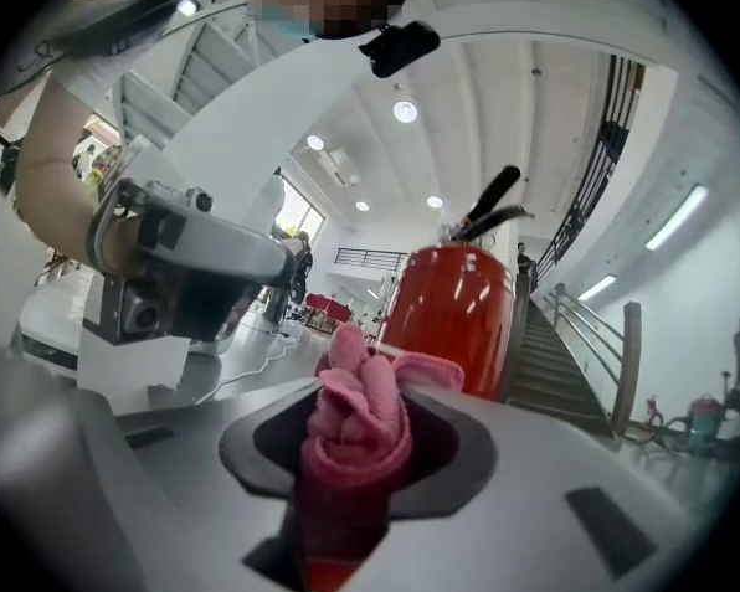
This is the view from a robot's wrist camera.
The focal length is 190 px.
Input: How much is the distance from point (342,134) to point (535,211) (meters)?
Output: 6.68
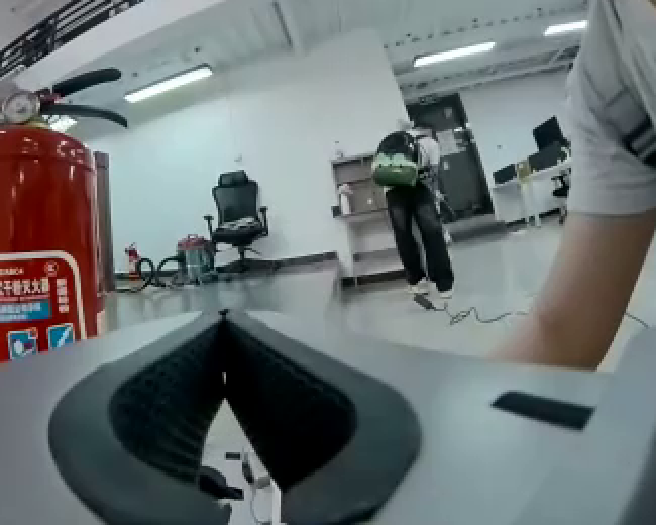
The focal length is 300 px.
Input: How much is the distance from point (158,156) to point (330,223) (meters)?
Output: 2.36
